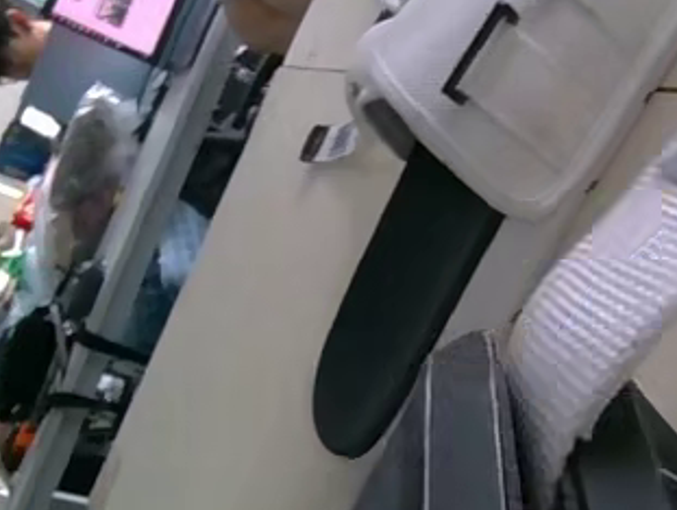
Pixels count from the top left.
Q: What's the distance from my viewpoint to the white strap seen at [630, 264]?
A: about 7.0 cm
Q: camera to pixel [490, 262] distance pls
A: about 28.2 cm
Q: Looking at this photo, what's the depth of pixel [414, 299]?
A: about 30.6 cm
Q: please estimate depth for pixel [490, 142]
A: about 26.5 cm
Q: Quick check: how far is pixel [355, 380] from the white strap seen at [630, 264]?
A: about 26.0 cm
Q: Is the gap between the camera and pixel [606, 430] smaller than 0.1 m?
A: yes
